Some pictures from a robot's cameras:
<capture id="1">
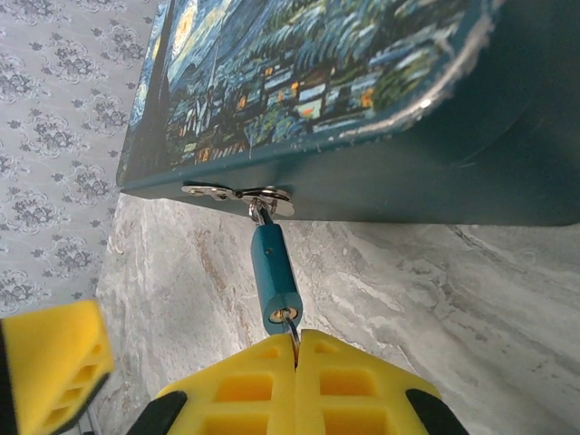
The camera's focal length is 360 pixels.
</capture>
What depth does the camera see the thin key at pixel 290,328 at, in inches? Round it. 4 inches.
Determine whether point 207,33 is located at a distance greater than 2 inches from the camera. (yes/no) Yes.
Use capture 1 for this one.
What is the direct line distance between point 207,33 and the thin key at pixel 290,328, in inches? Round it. 4 inches.
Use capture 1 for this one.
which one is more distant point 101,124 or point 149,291 Point 101,124.
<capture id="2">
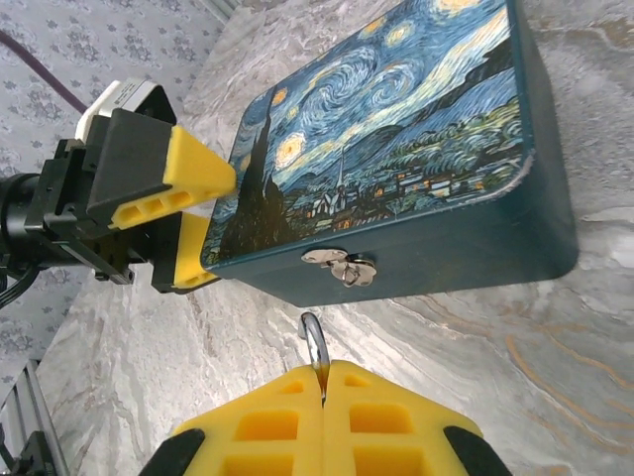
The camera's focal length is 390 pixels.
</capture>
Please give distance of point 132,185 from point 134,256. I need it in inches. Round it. 3 inches.
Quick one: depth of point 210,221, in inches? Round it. 9 inches.
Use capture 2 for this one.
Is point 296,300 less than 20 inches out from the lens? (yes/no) Yes.
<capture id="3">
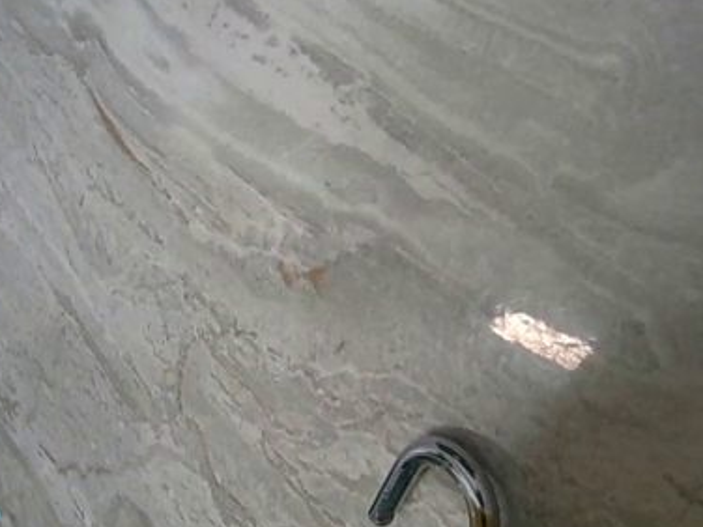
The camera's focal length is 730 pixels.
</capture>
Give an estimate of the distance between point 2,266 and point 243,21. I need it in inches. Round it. 5 inches.
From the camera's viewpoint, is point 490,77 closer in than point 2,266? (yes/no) Yes.
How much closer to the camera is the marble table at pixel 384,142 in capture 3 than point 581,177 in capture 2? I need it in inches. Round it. 3 inches.
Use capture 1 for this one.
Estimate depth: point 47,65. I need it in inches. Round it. 20 inches.
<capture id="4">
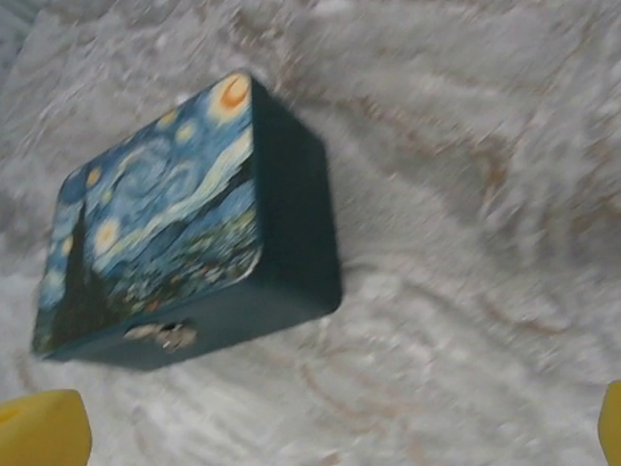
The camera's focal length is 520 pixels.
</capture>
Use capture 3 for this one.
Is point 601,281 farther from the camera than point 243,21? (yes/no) No.
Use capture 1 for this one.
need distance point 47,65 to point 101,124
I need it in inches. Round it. 4 inches.
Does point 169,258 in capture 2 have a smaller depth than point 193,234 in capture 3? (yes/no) No.
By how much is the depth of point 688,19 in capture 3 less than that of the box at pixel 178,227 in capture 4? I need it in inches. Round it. 8 inches.
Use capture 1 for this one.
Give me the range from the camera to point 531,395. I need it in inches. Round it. 3 inches.
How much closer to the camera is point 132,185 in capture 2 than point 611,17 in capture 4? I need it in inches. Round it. 3 inches.
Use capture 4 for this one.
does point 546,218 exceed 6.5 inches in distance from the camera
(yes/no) Yes.
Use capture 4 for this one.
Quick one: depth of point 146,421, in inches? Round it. 13 inches.
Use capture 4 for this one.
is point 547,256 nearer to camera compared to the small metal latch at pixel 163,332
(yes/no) Yes.
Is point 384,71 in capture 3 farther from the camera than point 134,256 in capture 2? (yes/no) No.
